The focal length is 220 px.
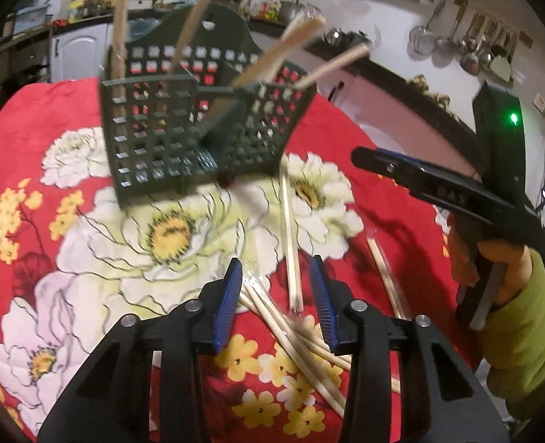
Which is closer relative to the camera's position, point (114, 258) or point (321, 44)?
point (114, 258)

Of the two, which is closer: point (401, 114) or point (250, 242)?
point (250, 242)

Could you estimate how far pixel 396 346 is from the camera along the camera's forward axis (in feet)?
0.209

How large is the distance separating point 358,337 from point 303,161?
0.242m

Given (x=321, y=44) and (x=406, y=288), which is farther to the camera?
(x=321, y=44)

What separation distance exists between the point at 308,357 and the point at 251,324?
46 mm

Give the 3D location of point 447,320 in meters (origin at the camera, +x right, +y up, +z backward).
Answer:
(0.210, -0.123, -0.182)

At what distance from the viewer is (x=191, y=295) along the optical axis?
0.432 ft

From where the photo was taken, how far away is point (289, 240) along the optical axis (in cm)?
18.6

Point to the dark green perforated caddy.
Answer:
(201,128)

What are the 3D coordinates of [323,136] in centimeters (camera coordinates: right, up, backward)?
(8.6, 14.1, -34.1)

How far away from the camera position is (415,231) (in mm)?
268

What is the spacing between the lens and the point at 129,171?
13.8cm

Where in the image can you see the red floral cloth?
(59,103)

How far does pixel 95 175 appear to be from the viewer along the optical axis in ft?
0.509

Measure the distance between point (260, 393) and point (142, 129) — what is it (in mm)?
189

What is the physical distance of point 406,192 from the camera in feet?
1.079

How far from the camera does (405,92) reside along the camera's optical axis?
0.352 m

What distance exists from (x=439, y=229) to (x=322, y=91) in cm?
52.1
